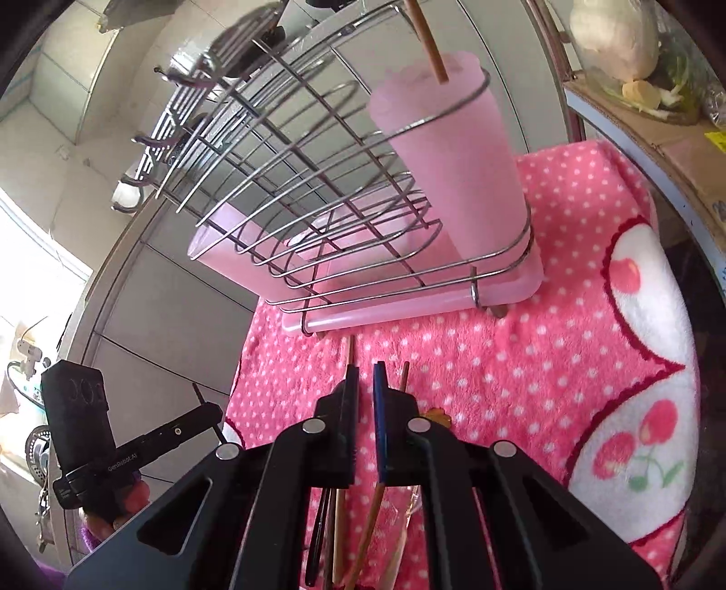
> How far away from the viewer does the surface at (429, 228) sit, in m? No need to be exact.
0.23 metres from the camera.
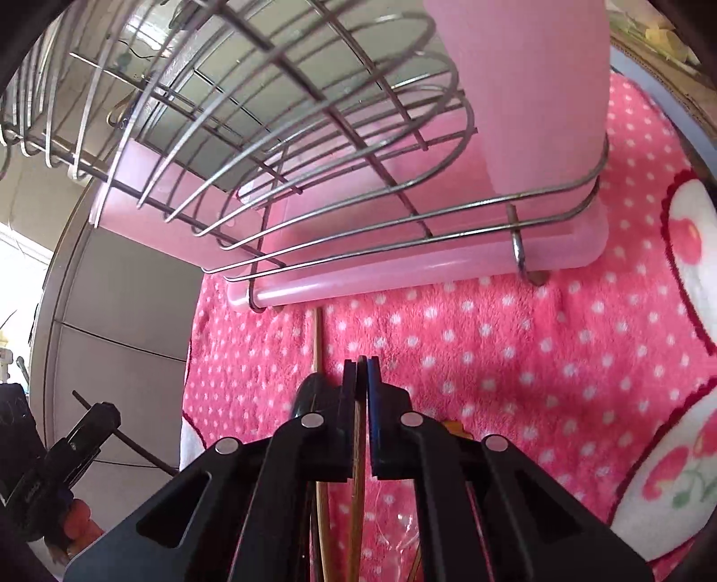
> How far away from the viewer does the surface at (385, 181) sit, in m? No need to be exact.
0.09 metres from the camera.
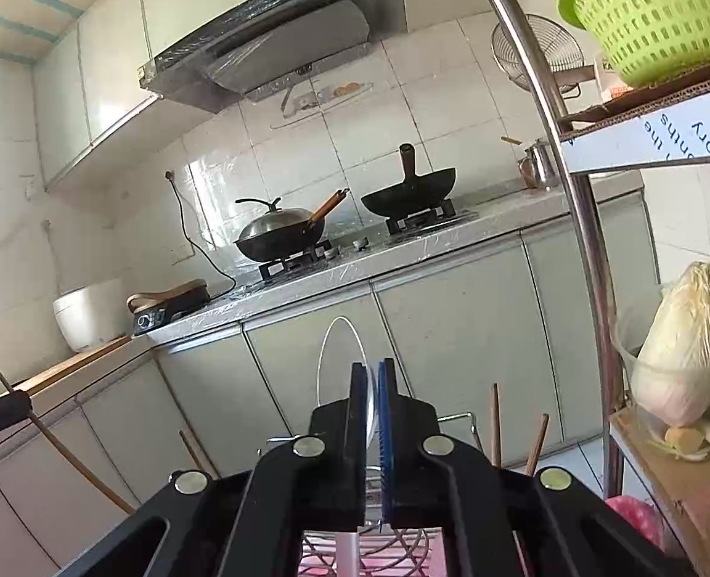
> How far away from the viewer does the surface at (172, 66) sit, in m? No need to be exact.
0.96 metres from the camera.
